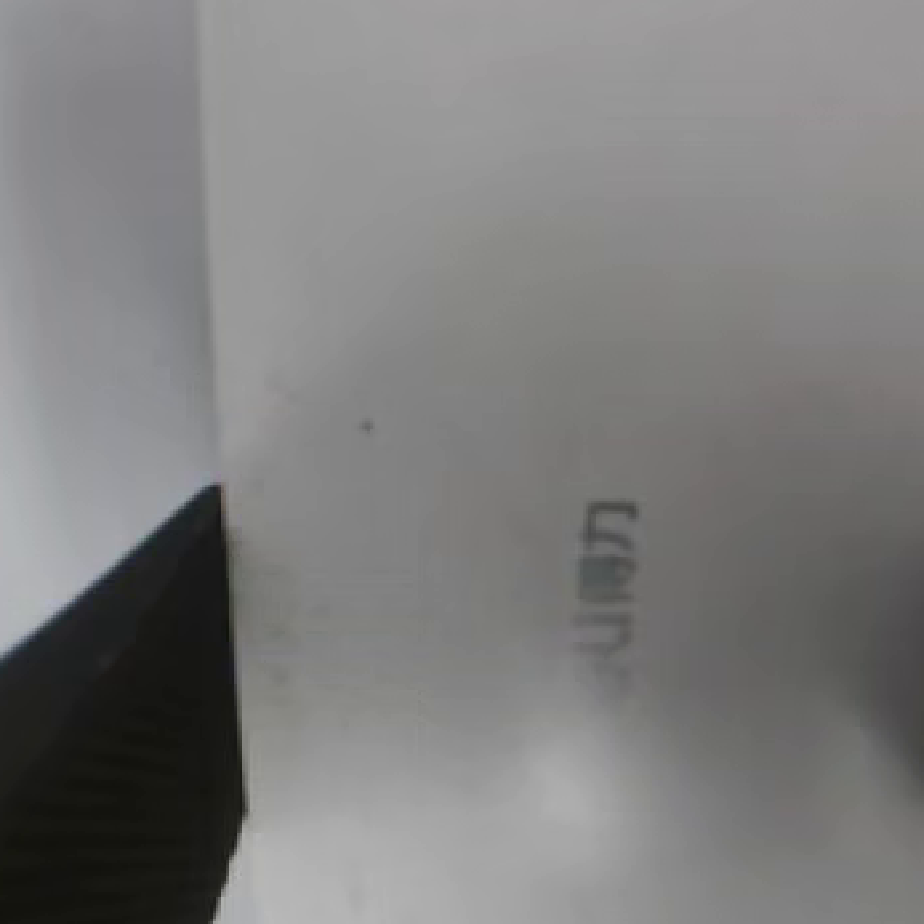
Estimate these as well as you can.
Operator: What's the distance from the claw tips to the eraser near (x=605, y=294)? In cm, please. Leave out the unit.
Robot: 3.5
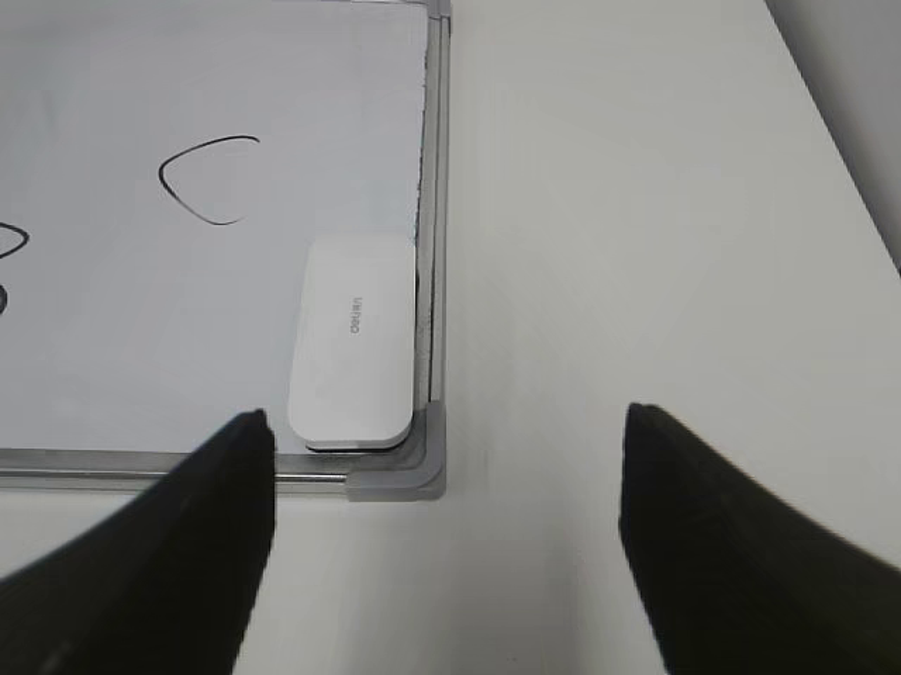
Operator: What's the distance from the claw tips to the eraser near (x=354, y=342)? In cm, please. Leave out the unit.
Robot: 26.3
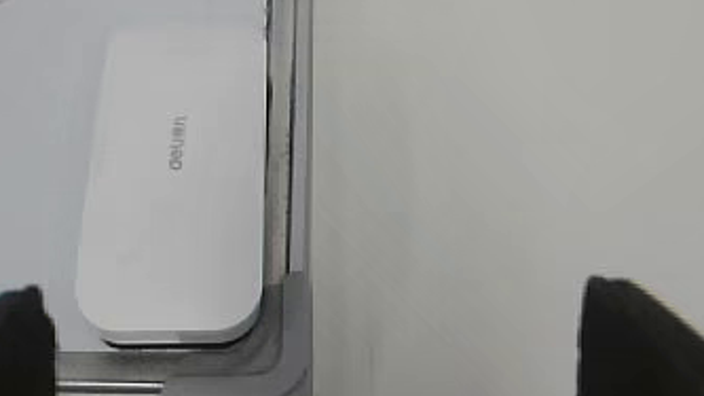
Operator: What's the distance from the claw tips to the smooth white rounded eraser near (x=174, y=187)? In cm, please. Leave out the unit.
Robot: 27.7
